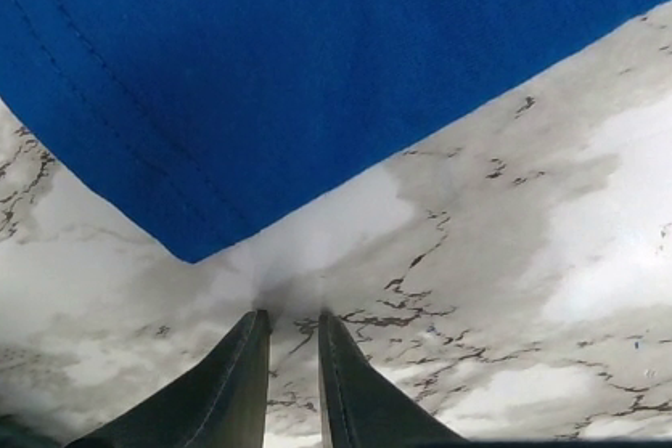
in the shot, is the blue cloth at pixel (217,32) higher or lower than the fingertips higher
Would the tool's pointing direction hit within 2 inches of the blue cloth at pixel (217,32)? no
